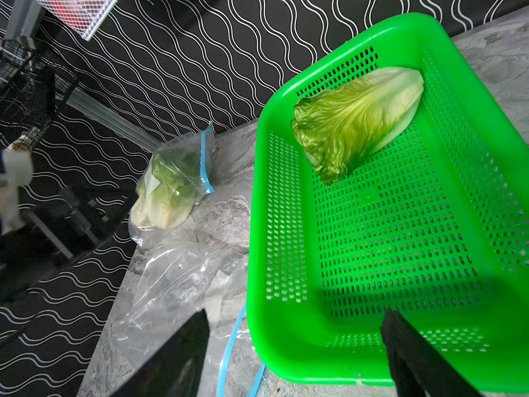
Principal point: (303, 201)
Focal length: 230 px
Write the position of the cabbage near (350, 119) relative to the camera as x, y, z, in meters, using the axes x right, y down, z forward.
0.062, -0.085, 0.264
